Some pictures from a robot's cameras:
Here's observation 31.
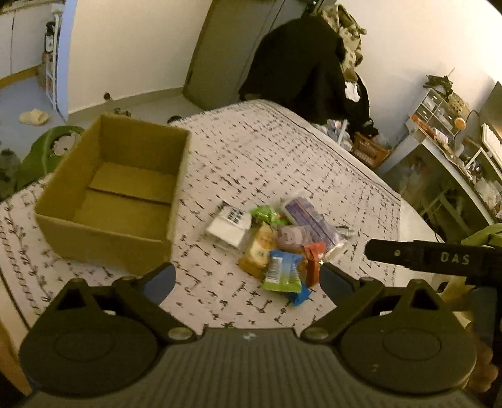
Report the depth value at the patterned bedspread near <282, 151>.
Maybe 57.2 cm.

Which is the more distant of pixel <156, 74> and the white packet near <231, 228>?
I think pixel <156, 74>.

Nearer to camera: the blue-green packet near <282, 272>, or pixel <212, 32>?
Going with the blue-green packet near <282, 272>.

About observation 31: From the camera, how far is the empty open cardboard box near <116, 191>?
Around 32.2 cm.

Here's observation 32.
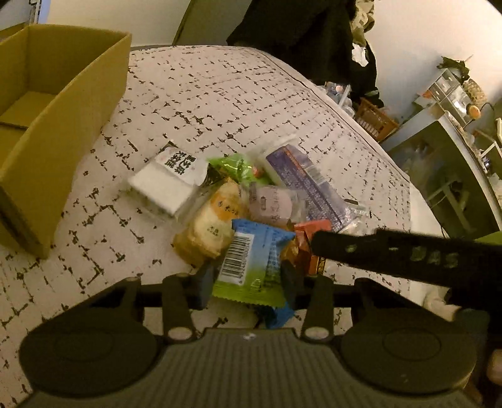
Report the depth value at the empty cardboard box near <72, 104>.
The depth is 10.8 cm.

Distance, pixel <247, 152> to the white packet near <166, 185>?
Roughly 13.3 cm.

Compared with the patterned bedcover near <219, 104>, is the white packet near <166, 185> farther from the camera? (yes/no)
no

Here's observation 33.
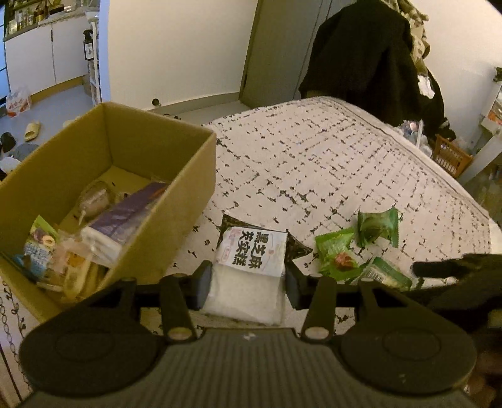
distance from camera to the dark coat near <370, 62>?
47.4 cm, roughly.

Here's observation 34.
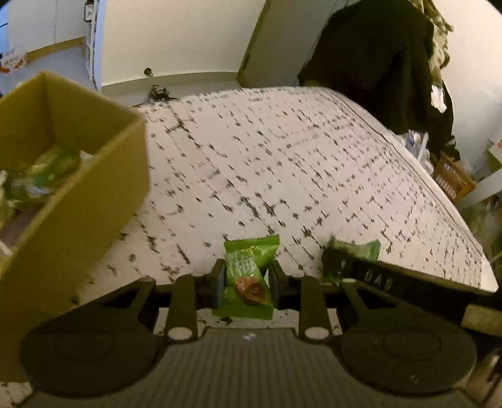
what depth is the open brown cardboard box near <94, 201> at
That's 11.6 cm.

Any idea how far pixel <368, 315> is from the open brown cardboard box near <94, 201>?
It's about 14.6 cm.

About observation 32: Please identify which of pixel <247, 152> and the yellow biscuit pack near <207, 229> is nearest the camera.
The yellow biscuit pack near <207, 229> is closest.

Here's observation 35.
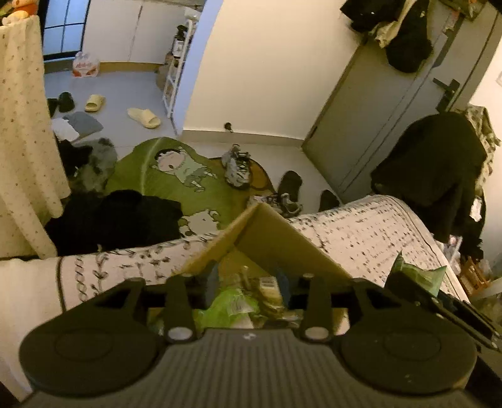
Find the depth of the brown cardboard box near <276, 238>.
About 29.0 cm.

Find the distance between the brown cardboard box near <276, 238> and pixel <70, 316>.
Approximately 25.4 cm.

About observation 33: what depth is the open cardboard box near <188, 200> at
Roughly 19.0 cm.

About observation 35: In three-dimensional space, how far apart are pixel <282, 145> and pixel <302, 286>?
Estimated: 160.9 cm.

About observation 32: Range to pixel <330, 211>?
21.4 cm or so.

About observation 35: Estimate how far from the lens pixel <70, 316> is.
Somewhere near 5.3 cm.

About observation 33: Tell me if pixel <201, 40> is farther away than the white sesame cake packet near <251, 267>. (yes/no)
yes

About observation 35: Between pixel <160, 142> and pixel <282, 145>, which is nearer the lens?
Looks like pixel <160, 142>.

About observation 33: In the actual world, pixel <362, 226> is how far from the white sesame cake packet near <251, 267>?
Estimated: 19.2 cm.

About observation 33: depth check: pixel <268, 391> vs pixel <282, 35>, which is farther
That would be pixel <282, 35>.

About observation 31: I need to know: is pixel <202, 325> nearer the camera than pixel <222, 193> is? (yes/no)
yes

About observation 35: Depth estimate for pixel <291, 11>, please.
85.3 cm.

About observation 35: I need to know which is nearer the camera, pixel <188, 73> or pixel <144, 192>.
Pretty sure it's pixel <144, 192>.

